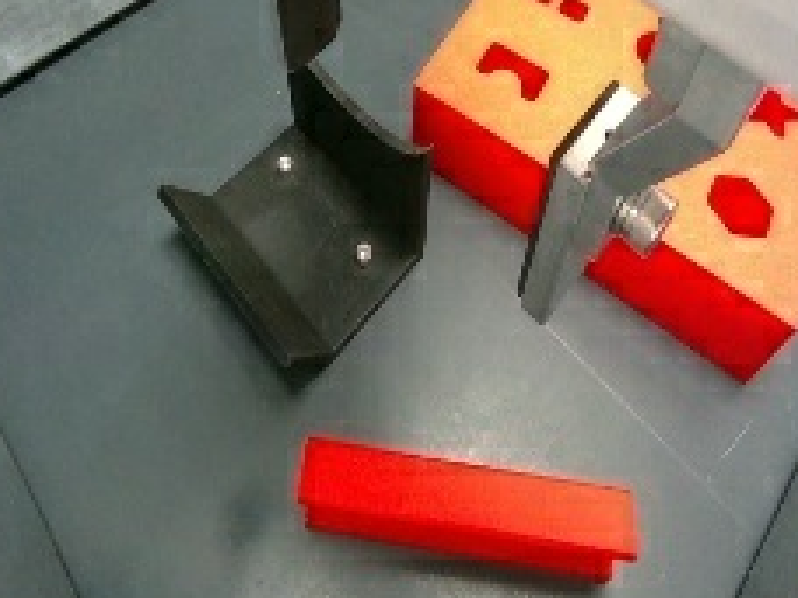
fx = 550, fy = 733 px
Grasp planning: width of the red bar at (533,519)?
1.5 inches

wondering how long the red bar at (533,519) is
5.7 inches

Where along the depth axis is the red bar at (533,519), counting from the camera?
9.4 inches

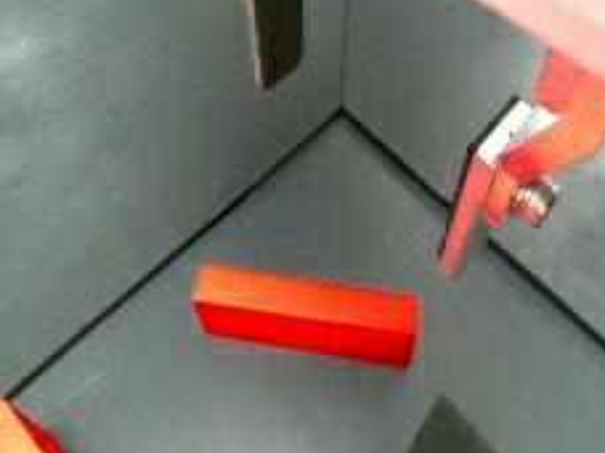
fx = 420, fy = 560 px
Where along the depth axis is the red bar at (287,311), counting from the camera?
10.7 inches

